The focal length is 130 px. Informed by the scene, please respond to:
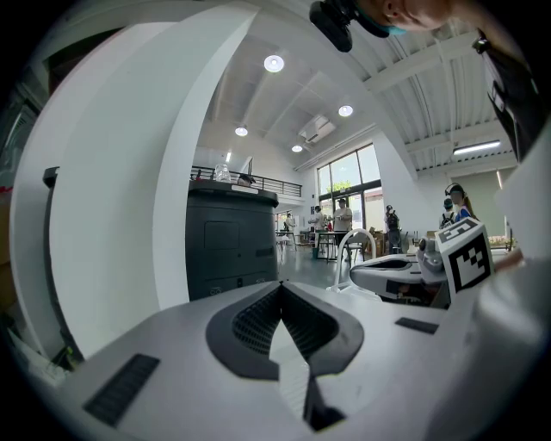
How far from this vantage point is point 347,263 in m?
2.836

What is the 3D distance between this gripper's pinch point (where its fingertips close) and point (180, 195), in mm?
294

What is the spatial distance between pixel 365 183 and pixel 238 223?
17.320 ft

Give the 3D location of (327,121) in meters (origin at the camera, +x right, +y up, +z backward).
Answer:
(1.824, 3.653, -3.964)

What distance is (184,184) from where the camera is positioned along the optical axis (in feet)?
0.928

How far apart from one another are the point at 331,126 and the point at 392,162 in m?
2.668

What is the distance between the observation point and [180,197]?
258 millimetres

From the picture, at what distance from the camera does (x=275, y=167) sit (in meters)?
5.932

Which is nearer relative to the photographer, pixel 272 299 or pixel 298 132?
pixel 272 299

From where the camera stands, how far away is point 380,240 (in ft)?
11.130

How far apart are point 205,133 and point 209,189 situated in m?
5.685

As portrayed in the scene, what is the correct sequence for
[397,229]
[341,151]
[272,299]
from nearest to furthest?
[272,299] → [397,229] → [341,151]

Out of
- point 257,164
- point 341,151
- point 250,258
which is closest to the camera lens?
point 250,258

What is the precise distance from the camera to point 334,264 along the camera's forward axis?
2.845 meters

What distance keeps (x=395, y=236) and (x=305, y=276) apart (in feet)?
9.351

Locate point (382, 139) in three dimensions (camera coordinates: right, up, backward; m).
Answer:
(3.608, 2.755, -3.347)

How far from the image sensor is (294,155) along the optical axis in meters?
6.425

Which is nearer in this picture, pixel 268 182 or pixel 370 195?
pixel 370 195

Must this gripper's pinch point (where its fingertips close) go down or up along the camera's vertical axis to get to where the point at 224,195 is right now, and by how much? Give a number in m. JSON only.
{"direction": "up", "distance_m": 0.163}

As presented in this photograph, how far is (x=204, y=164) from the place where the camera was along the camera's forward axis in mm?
4811

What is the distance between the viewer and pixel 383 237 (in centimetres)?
336.0

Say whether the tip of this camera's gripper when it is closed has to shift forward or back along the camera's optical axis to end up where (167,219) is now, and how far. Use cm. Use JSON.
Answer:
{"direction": "forward", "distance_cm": 7.4}

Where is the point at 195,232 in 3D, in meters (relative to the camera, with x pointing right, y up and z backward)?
(-0.340, -0.056, -0.483)

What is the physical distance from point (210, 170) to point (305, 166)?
4479mm

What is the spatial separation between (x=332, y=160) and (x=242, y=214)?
20.258 feet

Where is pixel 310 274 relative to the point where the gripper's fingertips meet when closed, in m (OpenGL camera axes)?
(0.606, -0.999, -2.229)

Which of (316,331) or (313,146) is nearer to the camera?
(316,331)
